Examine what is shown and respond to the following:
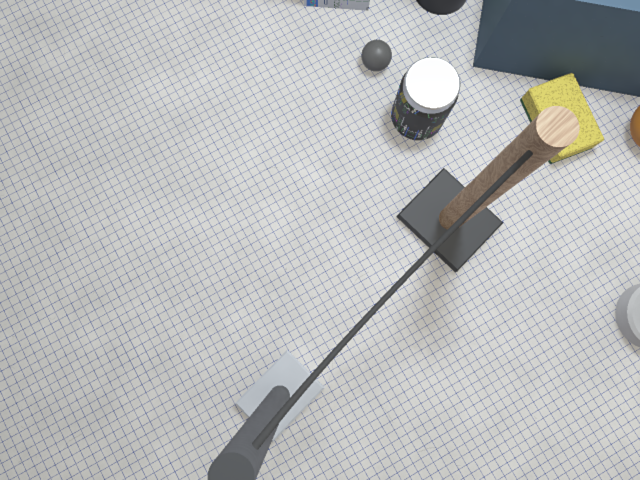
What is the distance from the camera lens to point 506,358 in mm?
688

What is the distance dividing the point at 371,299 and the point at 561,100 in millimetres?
343

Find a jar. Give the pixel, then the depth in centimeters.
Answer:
[425,98], 63.4 centimeters

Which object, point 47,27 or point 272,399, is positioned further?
point 47,27

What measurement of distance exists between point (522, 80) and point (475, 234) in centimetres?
22.3

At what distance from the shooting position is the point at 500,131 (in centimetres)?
73.6

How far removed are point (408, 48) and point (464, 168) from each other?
178 mm

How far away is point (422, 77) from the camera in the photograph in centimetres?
63.8

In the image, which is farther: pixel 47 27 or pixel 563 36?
pixel 47 27

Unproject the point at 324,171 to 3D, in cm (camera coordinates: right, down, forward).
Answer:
(0.6, -8.8, 72.6)

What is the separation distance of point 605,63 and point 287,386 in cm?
54.3

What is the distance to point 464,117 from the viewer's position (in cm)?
73.8

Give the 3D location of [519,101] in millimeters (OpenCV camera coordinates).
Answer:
(261, -181, 742)

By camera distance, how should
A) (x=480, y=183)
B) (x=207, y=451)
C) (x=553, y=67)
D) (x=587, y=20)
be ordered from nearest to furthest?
(x=480, y=183) → (x=587, y=20) → (x=207, y=451) → (x=553, y=67)

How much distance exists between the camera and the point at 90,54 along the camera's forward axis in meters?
0.75

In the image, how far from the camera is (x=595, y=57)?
0.68m

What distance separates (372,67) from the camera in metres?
0.72

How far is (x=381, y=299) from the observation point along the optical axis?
0.45 meters
